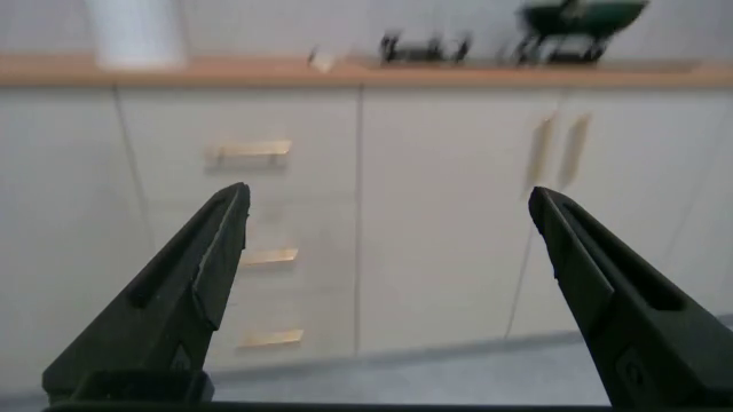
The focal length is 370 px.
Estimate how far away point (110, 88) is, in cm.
60.3
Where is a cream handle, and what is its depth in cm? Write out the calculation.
Position in the image: (543, 133)
Edges: (530, 187), (548, 116)
Apparent size = sqrt((548 - 530)**2 + (187 - 116)**2) = 73 px
Actual size ~ 16.2 cm
Depth = focal length * actual size / apparent size = 370 * 16.2 / 73 = 82.1 cm
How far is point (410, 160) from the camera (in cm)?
76.4
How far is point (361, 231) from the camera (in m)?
0.818
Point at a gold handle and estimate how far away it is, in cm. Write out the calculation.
Position in the image: (289, 337)
Edges: (241, 341), (302, 336)
Apparent size = sqrt((302 - 241)**2 + (341 - 336)**2) = 61 px
Actual size ~ 14.7 cm
Depth = focal length * actual size / apparent size = 370 * 14.7 / 61 = 89.2 cm
